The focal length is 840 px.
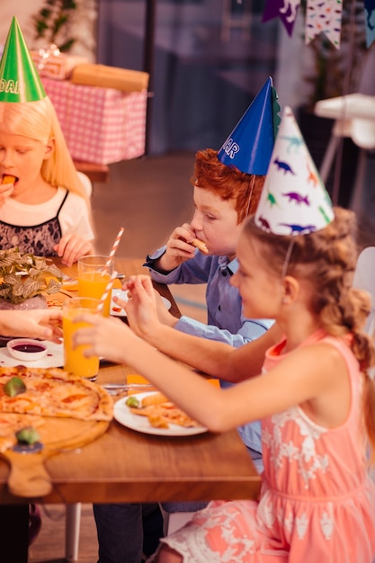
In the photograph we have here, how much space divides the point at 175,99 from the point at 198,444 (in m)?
6.78

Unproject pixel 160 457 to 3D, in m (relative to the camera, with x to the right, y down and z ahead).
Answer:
(-0.05, 0.30, 1.42)

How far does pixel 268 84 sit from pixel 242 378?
2.54 ft

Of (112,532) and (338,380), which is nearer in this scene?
(338,380)

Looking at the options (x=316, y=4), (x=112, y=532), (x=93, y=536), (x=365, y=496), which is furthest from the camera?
(x=316, y=4)

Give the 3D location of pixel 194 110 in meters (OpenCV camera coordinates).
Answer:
(0.07, -1.64, 8.05)

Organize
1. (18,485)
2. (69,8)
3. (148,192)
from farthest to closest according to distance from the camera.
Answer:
(148,192), (69,8), (18,485)

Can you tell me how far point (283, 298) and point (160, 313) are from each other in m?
0.53

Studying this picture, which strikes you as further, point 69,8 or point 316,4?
point 69,8

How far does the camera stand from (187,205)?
657cm

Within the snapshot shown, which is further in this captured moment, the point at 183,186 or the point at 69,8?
the point at 183,186

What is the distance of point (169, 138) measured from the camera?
809cm

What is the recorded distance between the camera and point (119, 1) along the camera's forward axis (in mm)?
7449

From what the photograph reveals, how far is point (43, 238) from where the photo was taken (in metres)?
2.72

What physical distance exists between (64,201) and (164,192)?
13.9 feet

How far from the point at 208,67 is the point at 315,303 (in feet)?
22.2

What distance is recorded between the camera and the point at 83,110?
14.3 feet

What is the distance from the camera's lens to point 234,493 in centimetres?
137

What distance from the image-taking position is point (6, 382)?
1.60 metres

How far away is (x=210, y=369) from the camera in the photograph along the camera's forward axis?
1.80 metres

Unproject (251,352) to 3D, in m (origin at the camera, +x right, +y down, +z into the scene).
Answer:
(0.14, 0.15, 1.80)

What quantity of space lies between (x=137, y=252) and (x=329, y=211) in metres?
3.92

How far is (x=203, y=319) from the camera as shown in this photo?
14.3 ft
